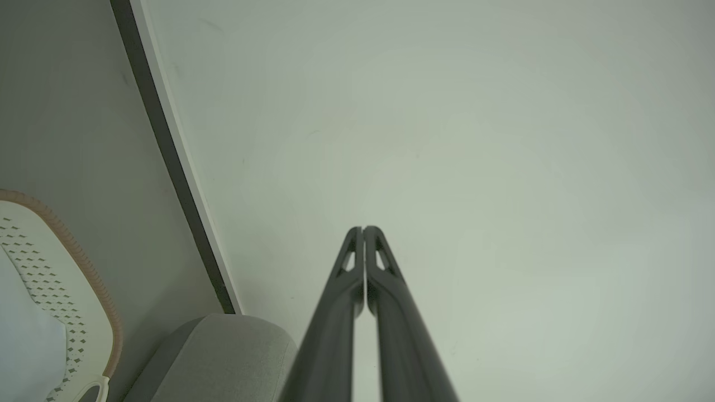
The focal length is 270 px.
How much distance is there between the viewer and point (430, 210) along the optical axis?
72.2 centimetres

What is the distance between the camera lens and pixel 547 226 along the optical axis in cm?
72.9

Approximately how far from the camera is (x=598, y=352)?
3.370 ft

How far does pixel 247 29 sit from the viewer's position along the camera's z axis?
520 millimetres

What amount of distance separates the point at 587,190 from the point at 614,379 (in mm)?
1068

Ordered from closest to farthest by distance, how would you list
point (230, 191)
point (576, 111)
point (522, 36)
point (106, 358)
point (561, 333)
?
point (106, 358) < point (522, 36) < point (576, 111) < point (230, 191) < point (561, 333)

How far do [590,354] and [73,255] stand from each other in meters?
1.549

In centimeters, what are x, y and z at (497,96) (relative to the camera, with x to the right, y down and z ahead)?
(29.4, -24.6, 56.6)

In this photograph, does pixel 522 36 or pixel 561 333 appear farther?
pixel 561 333

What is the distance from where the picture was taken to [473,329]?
3.202 ft

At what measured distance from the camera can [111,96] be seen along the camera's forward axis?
0.516 m

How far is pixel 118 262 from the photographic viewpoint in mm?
545

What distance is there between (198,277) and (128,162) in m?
0.400

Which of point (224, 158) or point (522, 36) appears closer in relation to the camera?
point (522, 36)

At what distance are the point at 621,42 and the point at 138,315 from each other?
1158mm

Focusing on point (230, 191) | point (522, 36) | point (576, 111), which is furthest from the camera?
point (230, 191)

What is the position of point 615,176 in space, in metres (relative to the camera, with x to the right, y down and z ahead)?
(0.627, -0.091, 0.640)

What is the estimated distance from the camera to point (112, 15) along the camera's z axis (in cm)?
50.0

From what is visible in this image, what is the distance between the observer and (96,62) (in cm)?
47.9

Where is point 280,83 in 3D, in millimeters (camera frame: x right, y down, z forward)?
(-164, -275, 570)

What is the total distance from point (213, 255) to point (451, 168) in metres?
0.726

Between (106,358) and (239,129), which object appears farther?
(239,129)

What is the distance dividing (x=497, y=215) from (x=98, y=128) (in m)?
0.905
